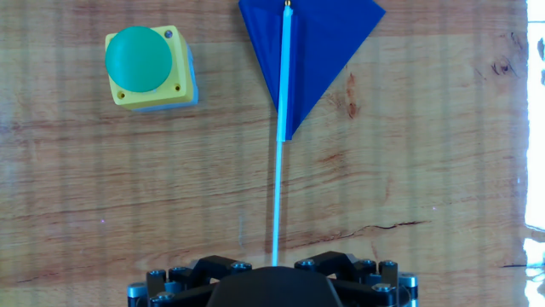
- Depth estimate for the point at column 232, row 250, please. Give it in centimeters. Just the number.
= 44.5
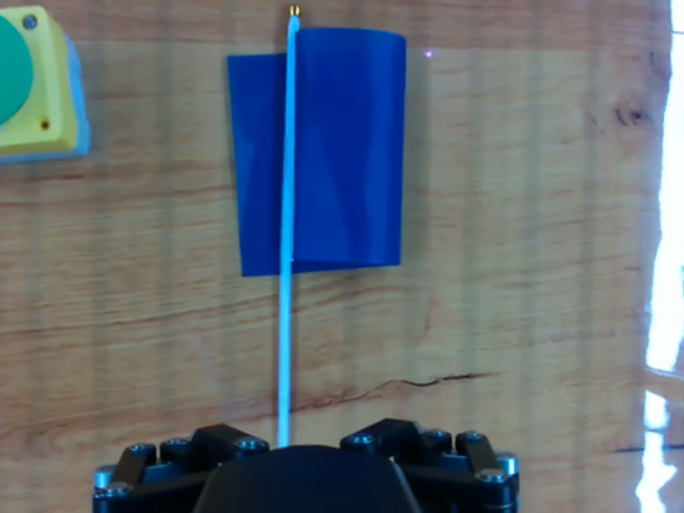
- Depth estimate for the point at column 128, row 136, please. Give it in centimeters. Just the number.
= 39.6
